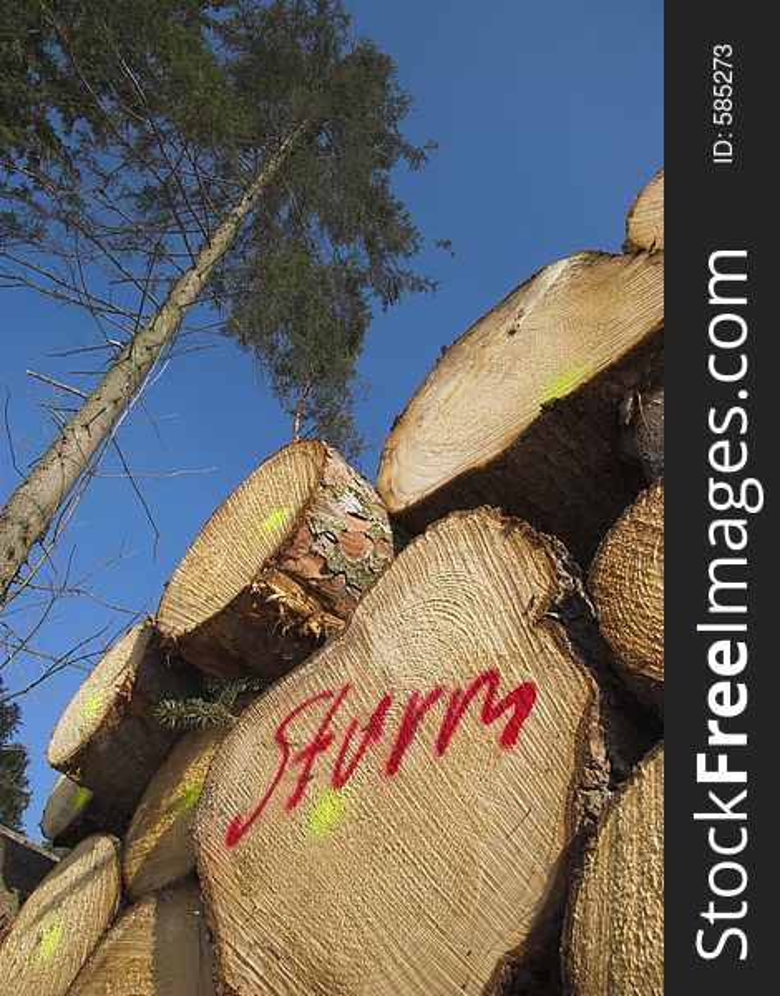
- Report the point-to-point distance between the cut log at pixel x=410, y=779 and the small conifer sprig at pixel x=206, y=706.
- Roughly 55 centimeters.
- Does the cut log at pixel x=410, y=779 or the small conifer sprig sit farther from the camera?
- That's the small conifer sprig.
